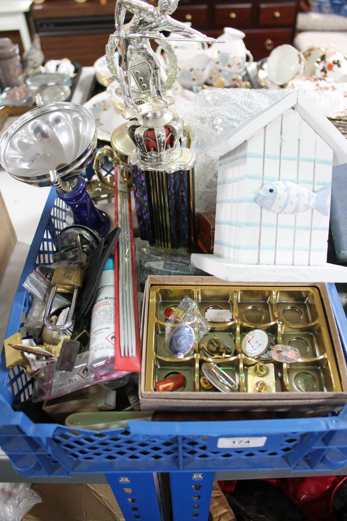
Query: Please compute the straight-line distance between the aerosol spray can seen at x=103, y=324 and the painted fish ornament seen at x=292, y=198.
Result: 22.9cm
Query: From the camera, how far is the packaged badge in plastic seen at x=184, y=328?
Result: 58.4cm
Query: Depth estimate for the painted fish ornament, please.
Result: 54.4cm
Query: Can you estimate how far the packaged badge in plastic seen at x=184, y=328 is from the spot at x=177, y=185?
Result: 17.1cm
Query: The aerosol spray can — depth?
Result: 57.0cm
